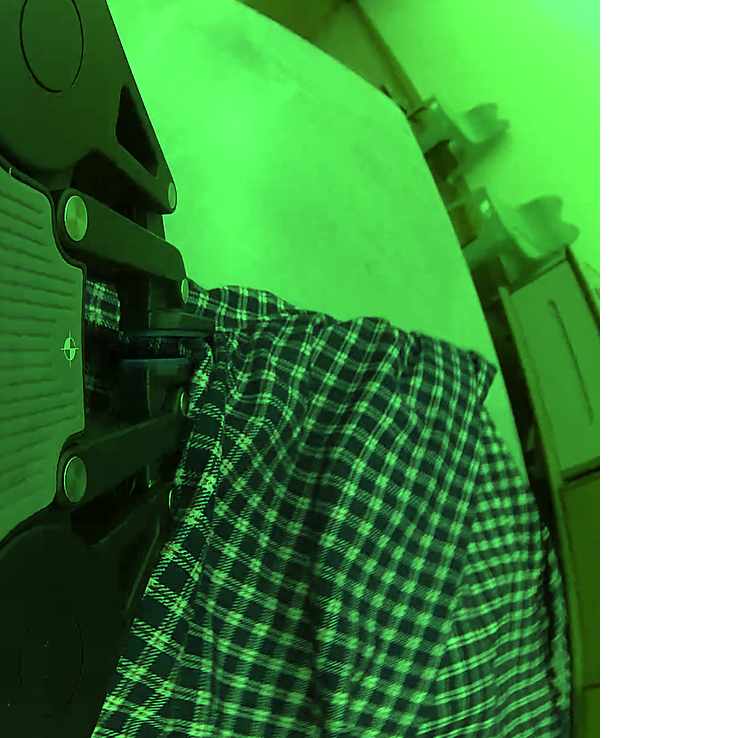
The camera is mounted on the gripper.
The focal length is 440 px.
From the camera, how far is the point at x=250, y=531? 14.0 centimetres.
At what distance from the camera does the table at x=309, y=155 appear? 32.1 centimetres.
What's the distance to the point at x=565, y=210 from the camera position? 148.1 centimetres.
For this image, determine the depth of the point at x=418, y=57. 249.9 centimetres.
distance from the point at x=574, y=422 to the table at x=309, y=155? 106.8 centimetres.
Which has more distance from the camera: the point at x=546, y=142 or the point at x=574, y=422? The point at x=546, y=142.
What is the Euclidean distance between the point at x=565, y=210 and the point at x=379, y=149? 150.8 centimetres.
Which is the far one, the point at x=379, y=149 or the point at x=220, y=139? The point at x=379, y=149.
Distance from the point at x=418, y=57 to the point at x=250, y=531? 338.0 centimetres.
